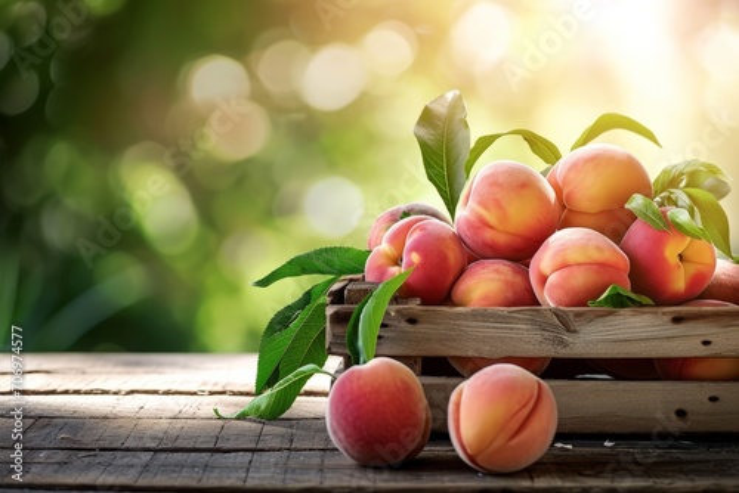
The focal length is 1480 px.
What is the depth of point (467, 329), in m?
1.01
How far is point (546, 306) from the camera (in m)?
1.03
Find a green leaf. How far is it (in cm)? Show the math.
Pixel: (445, 145)
Endpoints: (442, 95), (453, 219)
Size in pixels = sqrt((453 - 442)^2 + (219 - 95)^2) = 124 px
Actual size: about 9.5 cm
Distance = focal length * actual size / size in pixels = 1480 * 9.5 / 124 = 113.4 cm
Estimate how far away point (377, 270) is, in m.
1.06
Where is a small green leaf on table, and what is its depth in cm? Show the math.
Pixel: (278, 396)
Endpoints: (222, 418), (322, 369)
Size in pixels = sqrt((322 - 222)^2 + (418 - 369)^2) = 111 px
Actual size: about 7.8 cm
Distance = focal length * actual size / size in pixels = 1480 * 7.8 / 111 = 104.0 cm
